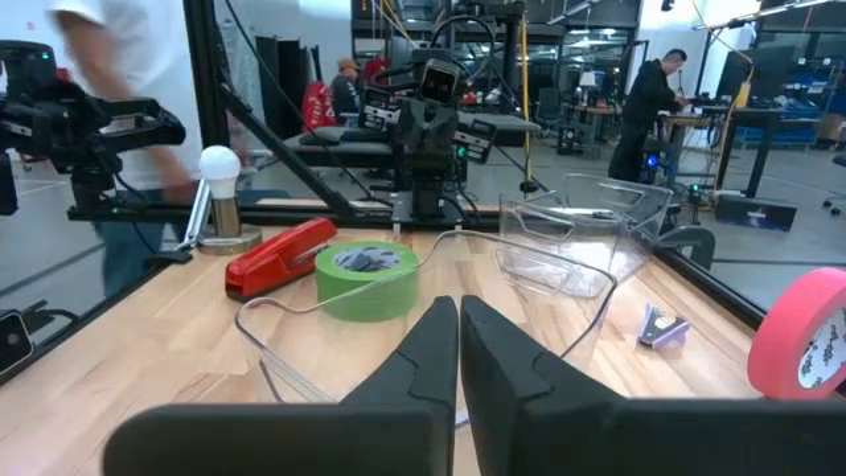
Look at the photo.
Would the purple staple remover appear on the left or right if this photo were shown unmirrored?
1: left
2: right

2

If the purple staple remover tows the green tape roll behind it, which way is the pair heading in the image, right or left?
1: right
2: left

1

